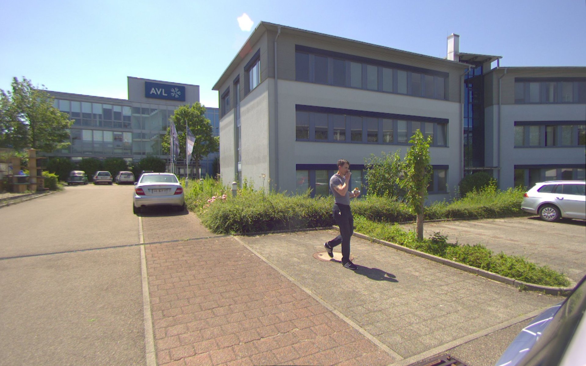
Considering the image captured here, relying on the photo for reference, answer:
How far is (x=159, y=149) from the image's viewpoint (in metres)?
46.1

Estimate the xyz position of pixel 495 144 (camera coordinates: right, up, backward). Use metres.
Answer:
(15.65, 2.54, -23.00)

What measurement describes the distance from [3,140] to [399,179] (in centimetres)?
3661

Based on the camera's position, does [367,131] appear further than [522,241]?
Yes

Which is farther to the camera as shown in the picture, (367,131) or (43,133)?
(43,133)

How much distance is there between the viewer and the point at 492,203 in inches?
466

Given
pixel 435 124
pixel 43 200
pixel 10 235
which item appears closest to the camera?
pixel 10 235

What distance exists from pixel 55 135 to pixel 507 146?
41684 millimetres

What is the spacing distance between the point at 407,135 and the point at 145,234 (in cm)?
1790

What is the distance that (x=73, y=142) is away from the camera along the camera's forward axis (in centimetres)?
4012

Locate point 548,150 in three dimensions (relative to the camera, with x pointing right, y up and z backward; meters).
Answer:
(19.62, 2.11, -22.89)

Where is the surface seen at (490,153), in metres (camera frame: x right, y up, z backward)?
(15.64, 1.91, -23.47)

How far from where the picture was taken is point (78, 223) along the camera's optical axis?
8.73 meters

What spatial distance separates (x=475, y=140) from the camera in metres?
24.5

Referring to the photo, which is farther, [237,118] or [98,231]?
[237,118]

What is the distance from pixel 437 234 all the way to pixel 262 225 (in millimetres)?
4537

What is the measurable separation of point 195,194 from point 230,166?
1341cm

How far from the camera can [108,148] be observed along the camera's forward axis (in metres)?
42.3

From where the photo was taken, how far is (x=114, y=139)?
4809 cm

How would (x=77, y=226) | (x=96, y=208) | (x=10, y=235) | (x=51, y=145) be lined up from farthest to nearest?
(x=51, y=145) → (x=96, y=208) → (x=77, y=226) → (x=10, y=235)

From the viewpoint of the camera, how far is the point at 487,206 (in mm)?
11700

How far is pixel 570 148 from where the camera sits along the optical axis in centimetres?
2286

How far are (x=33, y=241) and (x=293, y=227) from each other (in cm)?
578
